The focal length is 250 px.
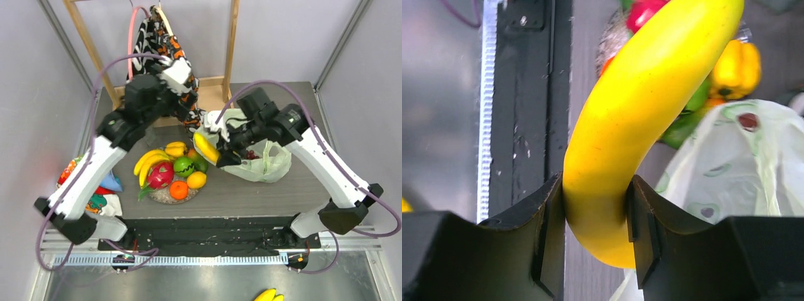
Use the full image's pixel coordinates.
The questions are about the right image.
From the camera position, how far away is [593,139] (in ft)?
0.333

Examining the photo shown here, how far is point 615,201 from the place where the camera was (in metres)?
0.123

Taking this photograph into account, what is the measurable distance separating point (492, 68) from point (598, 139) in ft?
1.437

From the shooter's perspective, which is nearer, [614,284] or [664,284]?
[664,284]

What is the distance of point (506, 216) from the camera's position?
0.081 m

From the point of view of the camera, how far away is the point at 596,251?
146mm

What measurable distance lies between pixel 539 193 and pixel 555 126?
1.208 ft

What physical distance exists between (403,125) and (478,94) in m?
0.162

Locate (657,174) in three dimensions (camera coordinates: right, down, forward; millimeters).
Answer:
(97, 44, 441)

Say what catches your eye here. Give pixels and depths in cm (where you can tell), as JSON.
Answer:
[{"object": "plastic bag", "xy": [728, 163]}, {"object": "yellow banana", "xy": [643, 119], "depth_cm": 9.3}]

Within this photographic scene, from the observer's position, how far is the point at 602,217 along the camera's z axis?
127 mm

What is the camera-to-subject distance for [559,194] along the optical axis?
0.106 meters

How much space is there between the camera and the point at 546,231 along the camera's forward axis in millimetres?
79

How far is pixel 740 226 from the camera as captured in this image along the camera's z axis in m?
0.034

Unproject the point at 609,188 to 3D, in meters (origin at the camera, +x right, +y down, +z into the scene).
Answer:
(0.002, 0.018, 0.115)

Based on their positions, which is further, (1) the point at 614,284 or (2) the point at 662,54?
(1) the point at 614,284

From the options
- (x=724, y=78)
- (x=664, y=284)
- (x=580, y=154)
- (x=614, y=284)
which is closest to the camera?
(x=664, y=284)

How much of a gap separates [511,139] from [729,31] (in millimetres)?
431
